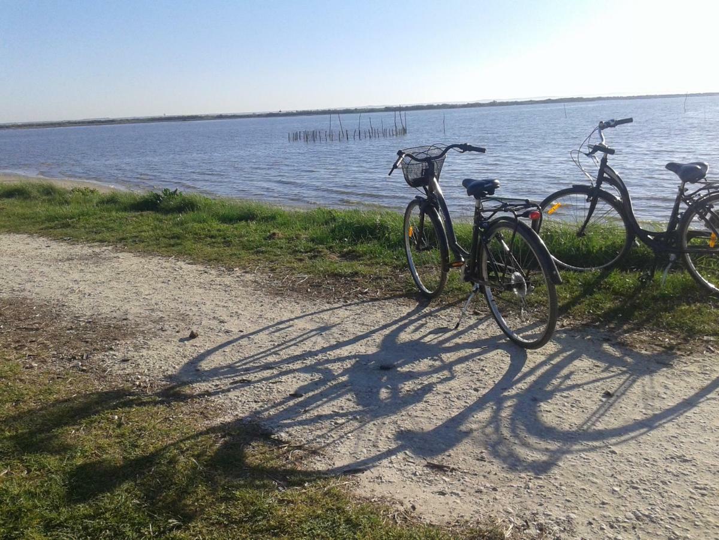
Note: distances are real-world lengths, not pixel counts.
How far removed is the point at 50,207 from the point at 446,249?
415 inches

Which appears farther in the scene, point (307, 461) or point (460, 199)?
point (460, 199)

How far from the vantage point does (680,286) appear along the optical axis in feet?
17.0

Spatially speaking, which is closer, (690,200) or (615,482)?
(615,482)

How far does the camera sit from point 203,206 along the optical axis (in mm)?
12062

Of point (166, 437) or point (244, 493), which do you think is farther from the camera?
point (166, 437)

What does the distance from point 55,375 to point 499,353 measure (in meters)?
3.19

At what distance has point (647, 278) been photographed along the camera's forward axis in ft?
17.9

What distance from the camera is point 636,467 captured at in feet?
9.44

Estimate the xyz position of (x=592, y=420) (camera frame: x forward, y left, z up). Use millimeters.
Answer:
(3330, -1317, -850)

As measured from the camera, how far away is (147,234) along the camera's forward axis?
9.18 meters

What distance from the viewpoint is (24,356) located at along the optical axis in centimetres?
454

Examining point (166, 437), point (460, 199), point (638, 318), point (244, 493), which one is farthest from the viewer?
point (460, 199)

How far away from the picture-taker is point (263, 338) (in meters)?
4.83

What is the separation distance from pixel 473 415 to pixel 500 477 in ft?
1.97

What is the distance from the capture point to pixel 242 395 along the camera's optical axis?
3.83 metres

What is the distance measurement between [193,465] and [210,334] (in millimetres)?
2072

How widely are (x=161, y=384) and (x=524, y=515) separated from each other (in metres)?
2.55

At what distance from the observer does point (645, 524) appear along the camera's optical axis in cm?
248

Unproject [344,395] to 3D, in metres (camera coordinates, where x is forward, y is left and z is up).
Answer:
(3.79, 0.09, -0.81)

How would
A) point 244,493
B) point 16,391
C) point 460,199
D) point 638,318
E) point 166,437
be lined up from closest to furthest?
point 244,493 < point 166,437 < point 16,391 < point 638,318 < point 460,199

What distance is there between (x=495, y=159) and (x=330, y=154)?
713 inches

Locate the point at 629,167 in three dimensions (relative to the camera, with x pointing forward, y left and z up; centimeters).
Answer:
(2600, -1189, 450)
